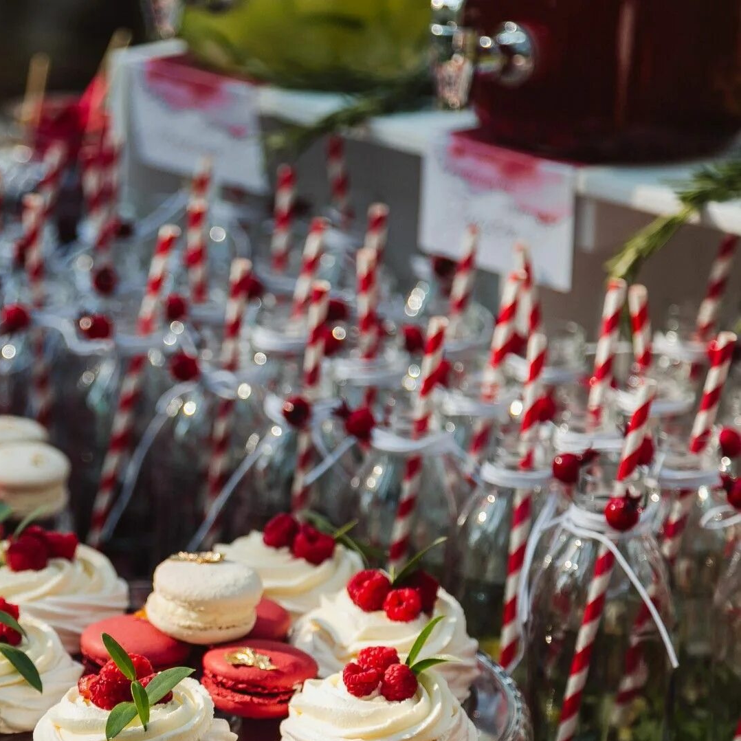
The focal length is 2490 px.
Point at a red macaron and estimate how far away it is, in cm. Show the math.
Position in the image: (256, 676)
Edges: (202, 680), (315, 672)
Apparent size = sqrt((315 - 202)^2 + (680 - 672)^2) = 113 px
Physical size ≈ 4.4 cm
Depth = focal length * physical size / apparent size = 2490 * 4.4 / 113 = 97.0 cm
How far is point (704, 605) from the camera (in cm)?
105.9
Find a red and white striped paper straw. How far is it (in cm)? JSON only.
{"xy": [592, 614], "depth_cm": 99.7}
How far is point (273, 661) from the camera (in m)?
0.977
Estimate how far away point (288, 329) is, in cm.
118.9
